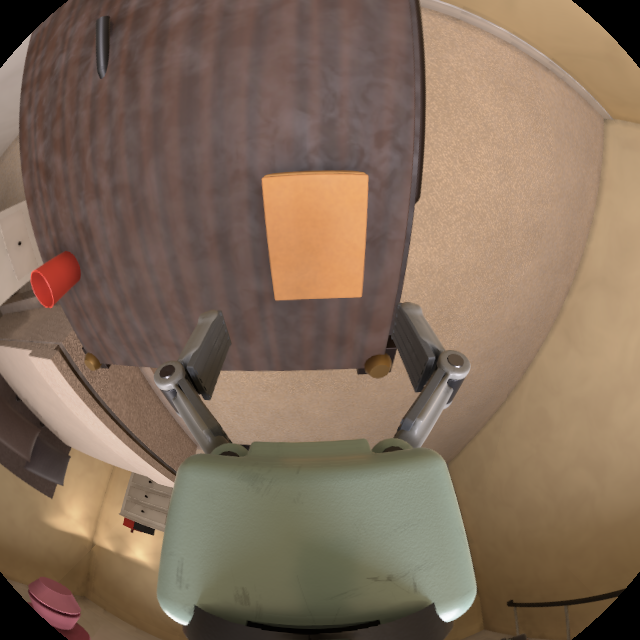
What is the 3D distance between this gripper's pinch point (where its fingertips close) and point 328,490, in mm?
99

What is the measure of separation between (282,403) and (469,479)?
2.933 meters

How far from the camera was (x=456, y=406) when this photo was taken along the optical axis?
2006 millimetres

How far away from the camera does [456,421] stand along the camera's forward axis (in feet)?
7.227

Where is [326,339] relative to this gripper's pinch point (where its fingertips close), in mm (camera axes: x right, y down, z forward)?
(16, 29, 249)

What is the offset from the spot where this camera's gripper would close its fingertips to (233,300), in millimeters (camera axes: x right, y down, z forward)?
(-119, -30, 200)

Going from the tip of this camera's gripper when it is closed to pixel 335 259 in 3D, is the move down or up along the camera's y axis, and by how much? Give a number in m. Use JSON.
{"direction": "up", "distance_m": 0.065}

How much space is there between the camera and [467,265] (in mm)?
1161

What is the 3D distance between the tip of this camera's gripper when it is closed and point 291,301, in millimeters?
211

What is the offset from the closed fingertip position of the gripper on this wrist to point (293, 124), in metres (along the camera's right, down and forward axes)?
(-0.023, -0.215, 0.071)

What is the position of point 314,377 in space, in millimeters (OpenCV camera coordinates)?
(-37, 387, 1619)

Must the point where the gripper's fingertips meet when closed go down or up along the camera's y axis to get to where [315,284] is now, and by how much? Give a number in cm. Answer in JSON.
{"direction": "up", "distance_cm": 4.0}

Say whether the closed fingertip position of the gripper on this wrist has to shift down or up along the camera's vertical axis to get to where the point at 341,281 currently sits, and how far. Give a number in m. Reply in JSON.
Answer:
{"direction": "up", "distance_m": 0.044}

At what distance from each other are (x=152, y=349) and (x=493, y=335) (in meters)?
1.928

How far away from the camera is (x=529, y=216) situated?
962 millimetres

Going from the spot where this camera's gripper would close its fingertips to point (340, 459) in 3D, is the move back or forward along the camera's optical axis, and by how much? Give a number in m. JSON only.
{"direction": "back", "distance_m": 0.084}

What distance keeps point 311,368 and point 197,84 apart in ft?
1.502

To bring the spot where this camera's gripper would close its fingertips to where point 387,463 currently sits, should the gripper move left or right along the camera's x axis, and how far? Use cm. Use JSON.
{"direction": "right", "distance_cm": 2.1}

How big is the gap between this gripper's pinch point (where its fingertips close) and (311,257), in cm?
12.9

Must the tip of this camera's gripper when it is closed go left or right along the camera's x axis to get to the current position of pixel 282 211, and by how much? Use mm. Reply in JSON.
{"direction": "left", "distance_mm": 30}
